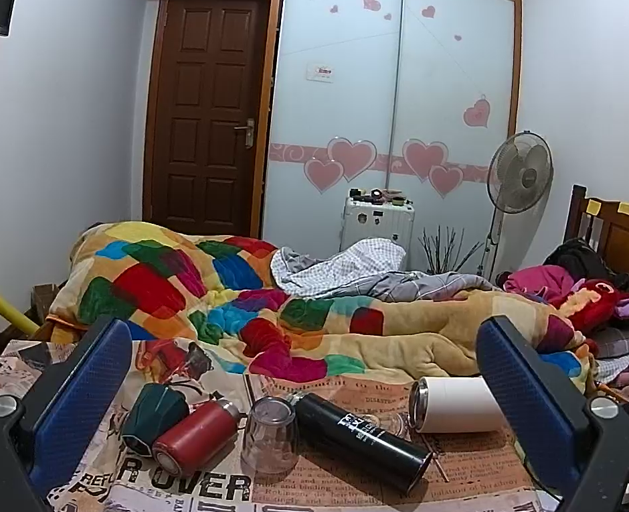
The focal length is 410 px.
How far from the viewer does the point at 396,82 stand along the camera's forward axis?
7.305 ft

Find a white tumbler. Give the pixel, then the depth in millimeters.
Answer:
[457,404], 525 millimeters

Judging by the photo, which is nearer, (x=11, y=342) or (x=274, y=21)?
(x=11, y=342)

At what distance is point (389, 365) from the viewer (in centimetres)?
89.1

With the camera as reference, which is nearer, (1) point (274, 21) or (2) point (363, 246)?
(2) point (363, 246)

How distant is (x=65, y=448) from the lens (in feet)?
0.242

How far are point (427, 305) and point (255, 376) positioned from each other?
1.507ft

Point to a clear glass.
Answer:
[271,435]

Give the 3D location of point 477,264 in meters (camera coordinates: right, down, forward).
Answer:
(1.034, 0.073, 2.486)

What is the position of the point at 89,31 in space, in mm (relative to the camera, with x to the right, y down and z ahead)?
(-1261, -1211, 1789)

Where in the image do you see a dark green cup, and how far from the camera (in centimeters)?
(150, 412), 47.2 centimeters

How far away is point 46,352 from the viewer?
0.765 meters

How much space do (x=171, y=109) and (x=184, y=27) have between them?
638mm

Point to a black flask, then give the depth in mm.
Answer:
[360,439], 471 mm

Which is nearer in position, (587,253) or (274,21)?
(587,253)

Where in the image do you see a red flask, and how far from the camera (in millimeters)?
(196,435), 460 millimeters

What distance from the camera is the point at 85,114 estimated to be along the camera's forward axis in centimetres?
198.1

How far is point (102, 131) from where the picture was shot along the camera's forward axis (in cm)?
225.1

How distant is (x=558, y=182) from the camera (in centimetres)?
188.7

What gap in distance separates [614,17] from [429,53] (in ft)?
3.818

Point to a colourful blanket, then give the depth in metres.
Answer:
(303, 313), 1.058 metres

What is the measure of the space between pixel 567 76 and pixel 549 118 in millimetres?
280

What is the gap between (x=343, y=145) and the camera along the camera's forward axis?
2.329 metres
